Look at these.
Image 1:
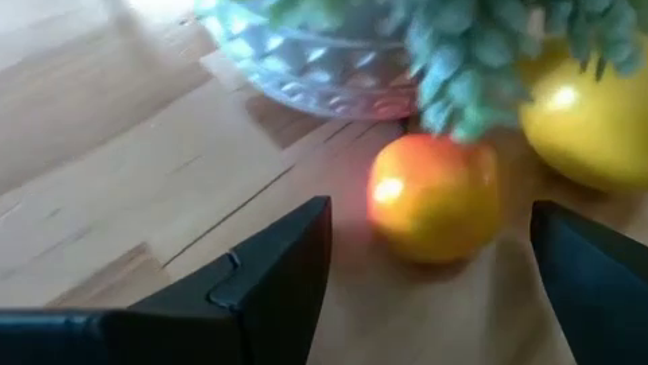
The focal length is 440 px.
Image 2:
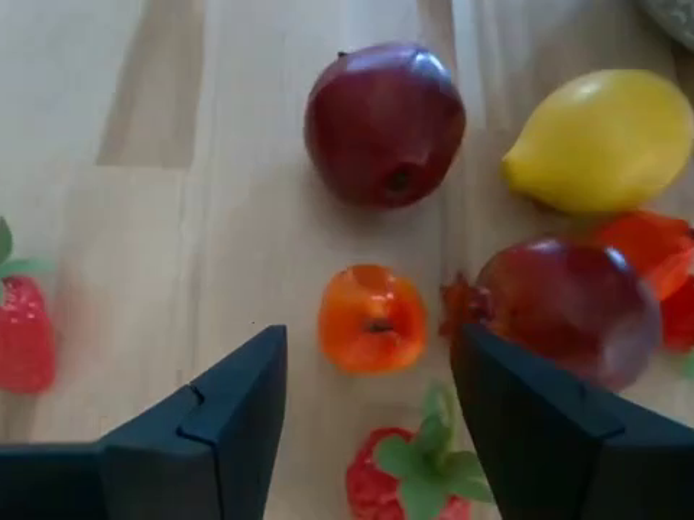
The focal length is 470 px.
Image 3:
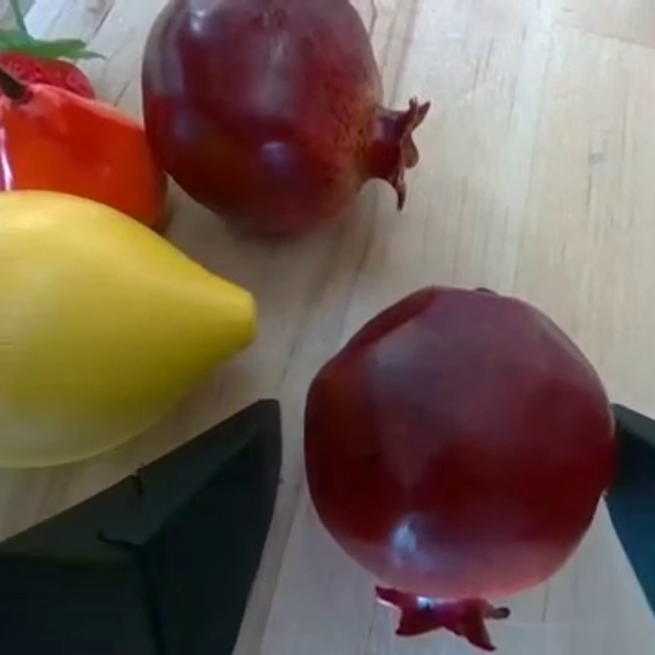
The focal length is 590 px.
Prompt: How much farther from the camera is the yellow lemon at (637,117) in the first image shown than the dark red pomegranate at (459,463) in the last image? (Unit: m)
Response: 0.021

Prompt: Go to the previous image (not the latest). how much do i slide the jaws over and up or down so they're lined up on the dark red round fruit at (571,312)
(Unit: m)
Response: right by 0.045 / up by 0.006

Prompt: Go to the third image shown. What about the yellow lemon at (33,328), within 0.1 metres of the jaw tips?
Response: yes

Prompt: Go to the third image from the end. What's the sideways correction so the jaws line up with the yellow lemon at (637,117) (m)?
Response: right by 0.047

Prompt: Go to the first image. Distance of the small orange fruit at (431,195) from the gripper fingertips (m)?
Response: 0.015

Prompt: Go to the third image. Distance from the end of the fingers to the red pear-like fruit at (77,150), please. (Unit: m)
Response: 0.084

